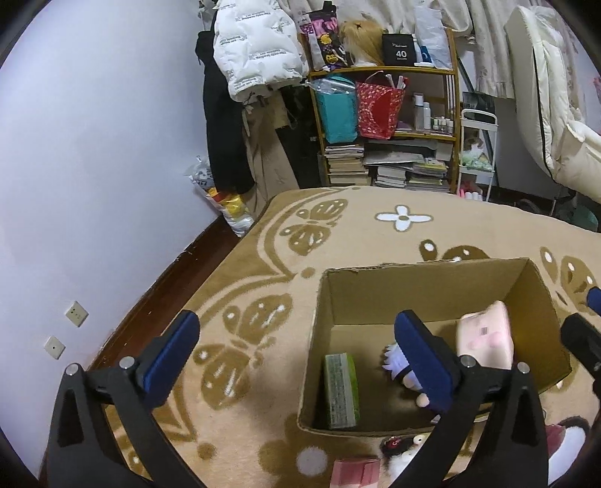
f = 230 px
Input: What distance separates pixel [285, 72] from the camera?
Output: approximately 0.639 meters
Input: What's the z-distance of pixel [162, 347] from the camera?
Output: approximately 0.072 meters
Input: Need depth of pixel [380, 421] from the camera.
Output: approximately 0.177 meters
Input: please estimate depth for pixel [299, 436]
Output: approximately 0.183 meters
